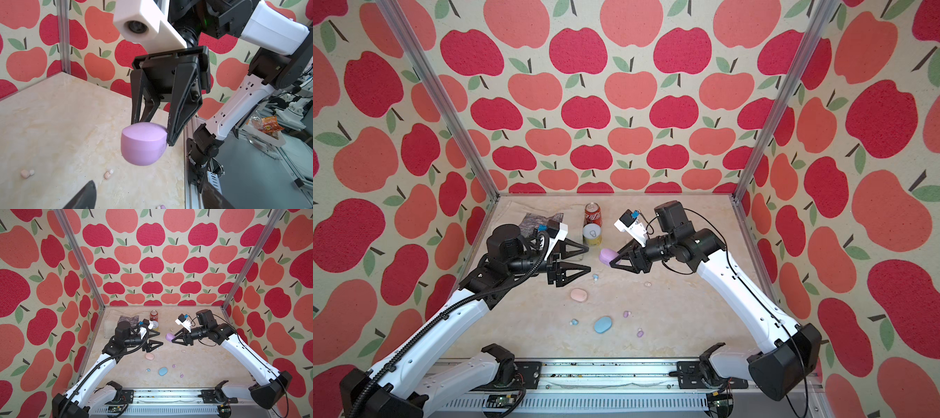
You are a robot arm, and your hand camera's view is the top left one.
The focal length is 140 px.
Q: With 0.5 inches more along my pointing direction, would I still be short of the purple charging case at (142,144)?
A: yes
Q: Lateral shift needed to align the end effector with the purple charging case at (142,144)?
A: 0.2 inches to the left
